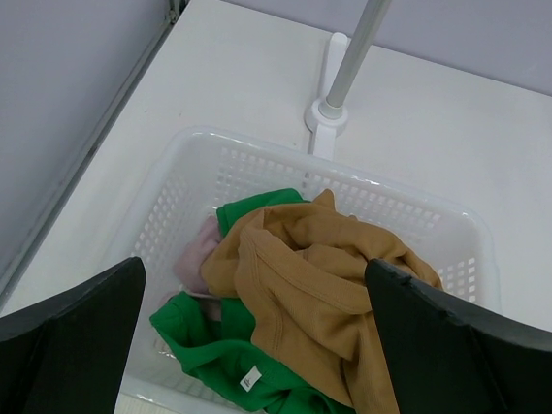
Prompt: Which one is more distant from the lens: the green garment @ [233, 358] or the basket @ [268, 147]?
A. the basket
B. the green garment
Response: A.

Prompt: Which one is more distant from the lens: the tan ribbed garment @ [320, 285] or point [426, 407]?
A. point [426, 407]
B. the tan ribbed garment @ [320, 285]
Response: B.

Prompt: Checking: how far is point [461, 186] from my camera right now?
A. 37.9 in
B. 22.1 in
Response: B.

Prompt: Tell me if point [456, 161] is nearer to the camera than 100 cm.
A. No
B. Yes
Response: B.

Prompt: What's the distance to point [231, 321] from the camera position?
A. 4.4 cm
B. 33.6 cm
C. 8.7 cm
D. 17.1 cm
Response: B.

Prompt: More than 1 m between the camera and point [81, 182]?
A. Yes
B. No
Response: B.

